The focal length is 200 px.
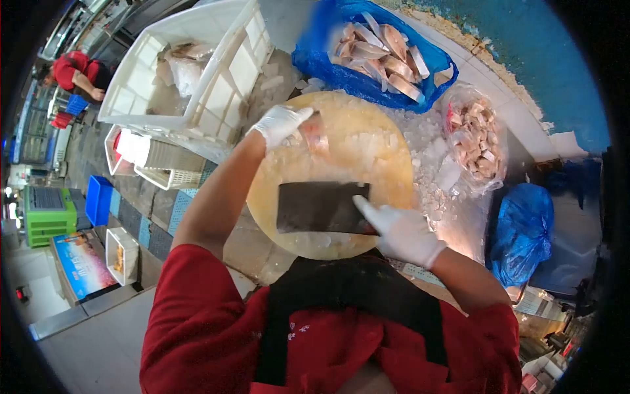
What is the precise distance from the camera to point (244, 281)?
126.4cm

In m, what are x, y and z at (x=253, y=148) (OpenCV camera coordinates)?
(-0.086, -0.079, 0.306)

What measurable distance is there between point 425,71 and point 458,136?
19.8 centimetres

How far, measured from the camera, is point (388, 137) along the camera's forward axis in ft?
1.403

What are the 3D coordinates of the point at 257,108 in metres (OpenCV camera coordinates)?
(-0.139, -0.246, 0.503)

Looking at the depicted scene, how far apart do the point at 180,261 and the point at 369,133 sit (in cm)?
43.6

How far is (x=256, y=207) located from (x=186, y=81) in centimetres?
45.9

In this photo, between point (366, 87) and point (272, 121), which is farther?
point (366, 87)

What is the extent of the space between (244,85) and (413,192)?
1.656ft

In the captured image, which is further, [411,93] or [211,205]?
[411,93]

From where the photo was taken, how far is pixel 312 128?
1.289 feet

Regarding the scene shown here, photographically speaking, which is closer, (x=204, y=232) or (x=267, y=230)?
(x=204, y=232)

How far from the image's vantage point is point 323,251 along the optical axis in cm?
44.7

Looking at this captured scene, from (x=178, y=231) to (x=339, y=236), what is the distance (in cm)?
32.9

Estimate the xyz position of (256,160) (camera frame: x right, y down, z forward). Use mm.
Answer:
(-85, -62, 324)

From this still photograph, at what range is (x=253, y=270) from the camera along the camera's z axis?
1.298 metres

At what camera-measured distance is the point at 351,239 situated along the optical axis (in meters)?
0.438

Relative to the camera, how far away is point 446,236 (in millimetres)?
459

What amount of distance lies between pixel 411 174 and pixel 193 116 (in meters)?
0.489

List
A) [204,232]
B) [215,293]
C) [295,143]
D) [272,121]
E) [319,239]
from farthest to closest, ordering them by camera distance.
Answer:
[319,239] → [295,143] → [272,121] → [204,232] → [215,293]

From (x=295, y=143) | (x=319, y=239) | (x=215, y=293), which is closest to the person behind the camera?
(x=215, y=293)

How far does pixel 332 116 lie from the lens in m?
0.437

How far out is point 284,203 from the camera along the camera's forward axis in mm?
443
